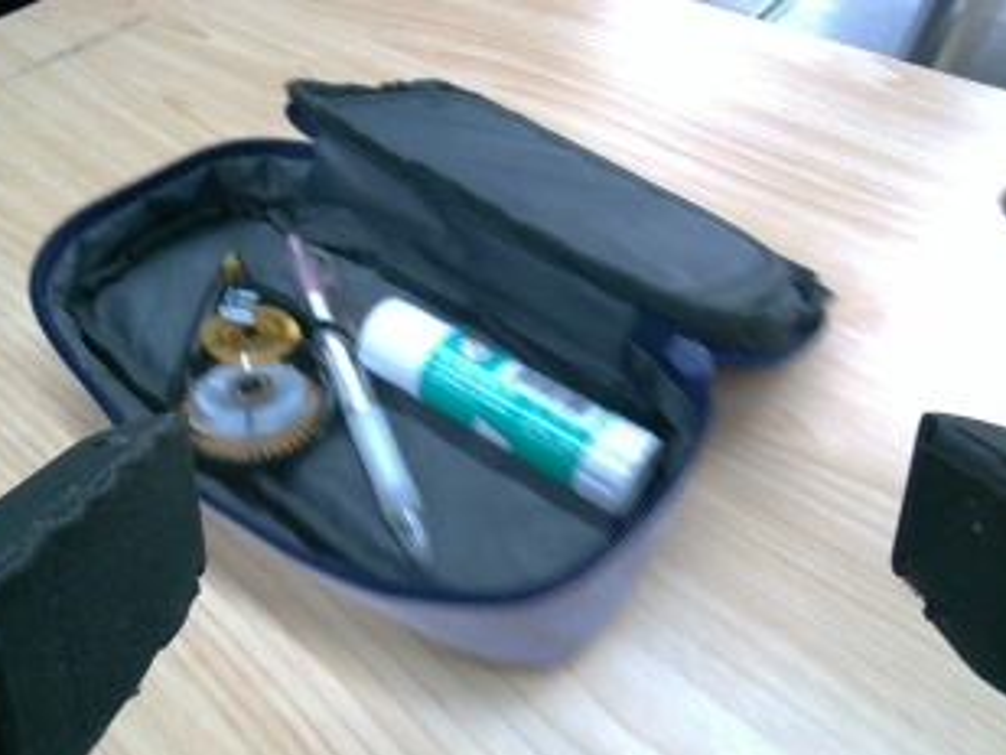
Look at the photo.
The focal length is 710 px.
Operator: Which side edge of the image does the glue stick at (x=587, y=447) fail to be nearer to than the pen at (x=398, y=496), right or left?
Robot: Left.
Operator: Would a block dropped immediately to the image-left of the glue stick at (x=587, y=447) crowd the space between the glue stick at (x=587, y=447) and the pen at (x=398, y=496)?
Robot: Yes.
